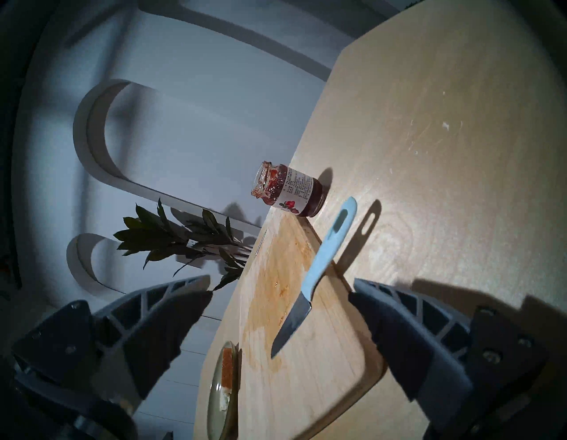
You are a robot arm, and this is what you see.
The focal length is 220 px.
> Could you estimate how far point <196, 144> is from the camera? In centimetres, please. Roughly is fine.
168
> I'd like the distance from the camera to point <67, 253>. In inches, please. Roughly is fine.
68
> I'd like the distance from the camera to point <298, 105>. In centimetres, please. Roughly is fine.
148
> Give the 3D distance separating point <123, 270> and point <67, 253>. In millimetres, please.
572
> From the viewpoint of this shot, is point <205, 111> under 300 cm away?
Yep
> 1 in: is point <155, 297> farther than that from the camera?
Yep
